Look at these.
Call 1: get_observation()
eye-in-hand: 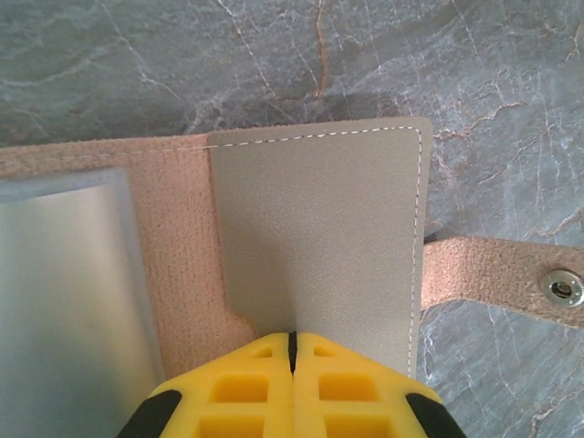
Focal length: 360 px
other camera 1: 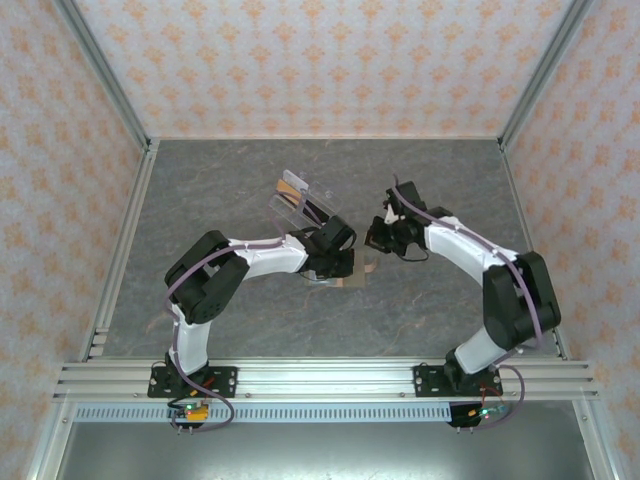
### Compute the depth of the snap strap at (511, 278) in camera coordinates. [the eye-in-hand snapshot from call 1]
9.9 centimeters

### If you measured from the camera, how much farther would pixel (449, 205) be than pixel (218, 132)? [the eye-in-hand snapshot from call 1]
4.0 centimeters

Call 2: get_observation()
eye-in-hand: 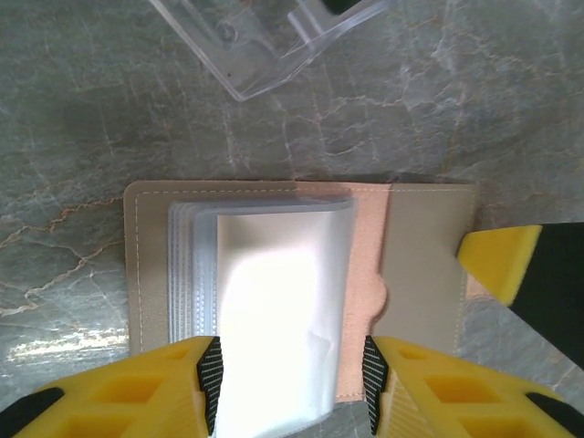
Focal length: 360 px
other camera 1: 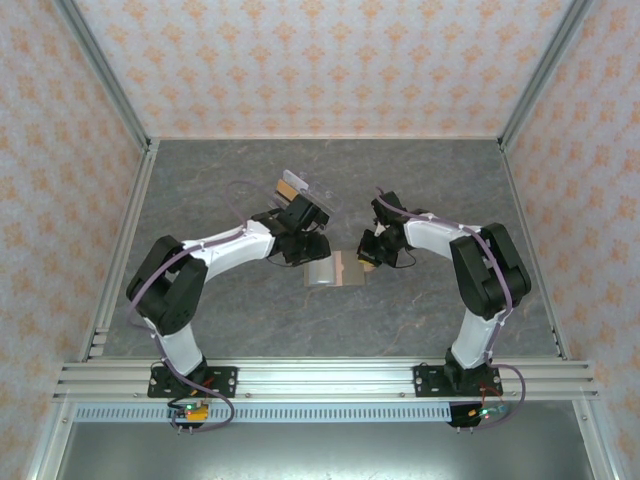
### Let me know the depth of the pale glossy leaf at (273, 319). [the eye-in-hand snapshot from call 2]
13.4 centimeters

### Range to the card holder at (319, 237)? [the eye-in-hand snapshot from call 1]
8.8 centimeters

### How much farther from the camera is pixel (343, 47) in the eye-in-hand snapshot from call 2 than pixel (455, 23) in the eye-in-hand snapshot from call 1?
2.7 centimeters

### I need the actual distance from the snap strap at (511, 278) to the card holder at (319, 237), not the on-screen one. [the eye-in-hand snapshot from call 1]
5.7 centimeters

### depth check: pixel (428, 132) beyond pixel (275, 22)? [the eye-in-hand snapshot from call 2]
yes

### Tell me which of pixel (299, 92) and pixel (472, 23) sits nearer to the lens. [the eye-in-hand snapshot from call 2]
pixel (299, 92)

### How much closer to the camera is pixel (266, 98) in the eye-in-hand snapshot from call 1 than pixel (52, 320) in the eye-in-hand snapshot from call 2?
2.9 centimeters

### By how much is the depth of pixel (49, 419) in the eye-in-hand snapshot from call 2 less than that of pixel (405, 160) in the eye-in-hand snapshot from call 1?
3.7 centimeters

